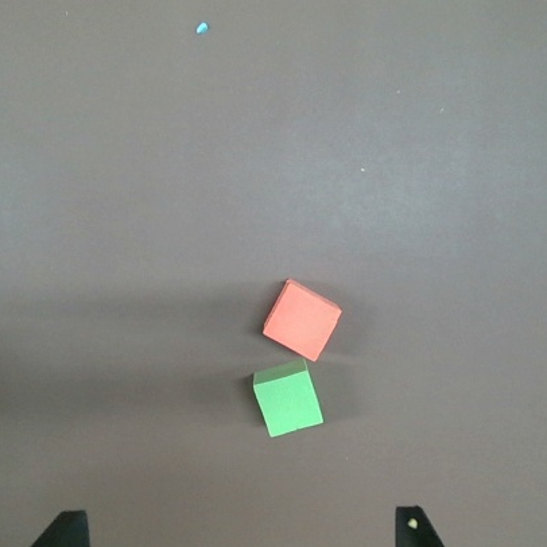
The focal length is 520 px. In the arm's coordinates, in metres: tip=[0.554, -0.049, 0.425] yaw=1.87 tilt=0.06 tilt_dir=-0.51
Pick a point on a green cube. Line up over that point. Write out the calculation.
Green cube: at (284, 391)
Going straight down, the gripper lands at: (279, 327)
Offset right in the picture ≈ 0.004 m
Offset up in the picture ≈ -0.067 m
Picture right, in the arm's axes = (cos(yaw), sin(yaw)) = (cos(1.87), sin(1.87)) = (-0.295, 0.956)
Picture up, in the arm's axes = (-sin(yaw), cos(yaw)) = (-0.956, -0.295)
Move = offset right * picture right + offset up * picture up = 0.004 * (-0.295, 0.956) + (-0.067) * (-0.956, -0.295) = (0.063, 0.024) m
New position = tip + move = (0.554, -0.049) + (0.063, 0.024) = (0.617, -0.025) m
Length of the move = sqrt(0.063^2 + 0.024^2) = 0.067 m
Lined up to begin with (within 0.02 m)? 0.067 >= 0.02, so no
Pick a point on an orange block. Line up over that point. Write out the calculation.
Orange block: at (303, 317)
Going straight down, the gripper lands at: (279, 327)
Offset right in the picture ≈ 0.024 m
Offset up in the picture ≈ 0.010 m
Picture right, in the arm's axes = (cos(yaw), sin(yaw)) = (cos(1.87), sin(1.87)) = (-0.295, 0.956)
Picture up, in the arm's axes = (-sin(yaw), cos(yaw)) = (-0.956, -0.295)
Move = offset right * picture right + offset up * picture up = 0.024 * (-0.295, 0.956) + 0.010 * (-0.956, -0.295) = (-0.017, 0.020) m
New position = tip + move = (0.554, -0.049) + (-0.017, 0.020) = (0.537, -0.029) m
Length of the move = sqrt((-0.017)^2 + 0.020^2) = 0.026 m
Lined up to begin with (within 0.02 m)? 0.026 >= 0.02, so no
